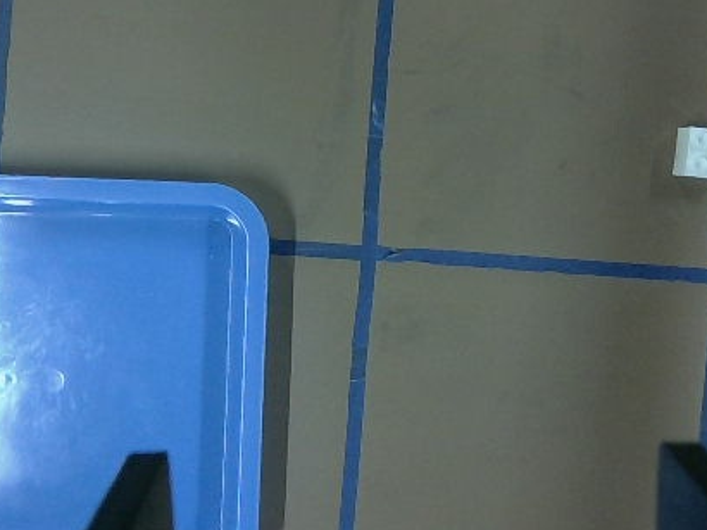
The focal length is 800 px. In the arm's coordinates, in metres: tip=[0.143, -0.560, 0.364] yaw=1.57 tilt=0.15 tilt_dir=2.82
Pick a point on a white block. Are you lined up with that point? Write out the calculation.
White block: pixel (704, 151)
Spot straight below the gripper: (345, 284)
Gap right in the picture ≈ 0.236 m
Gap up in the picture ≈ 0.082 m
Picture right, in the arm's axes = (cos(yaw), sin(yaw)) = (cos(1.57), sin(1.57)) = (0.001, 1.000)
Picture up, in the arm's axes = (-sin(yaw), cos(yaw)) = (-1.000, 0.001)
Move = gap right × picture right + gap up × picture up = 0.236 × (0.001, 1.000) + 0.082 × (-1.000, 0.001) = (-0.082, 0.236) m
New position = tip + move = (0.143, -0.560) + (-0.082, 0.236) = (0.061, -0.324) m
Length of the move = √((-0.082)² + 0.236²) = 0.250 m
Lined up (within 0.02 m)? 0.250 ≥ 0.02, so no
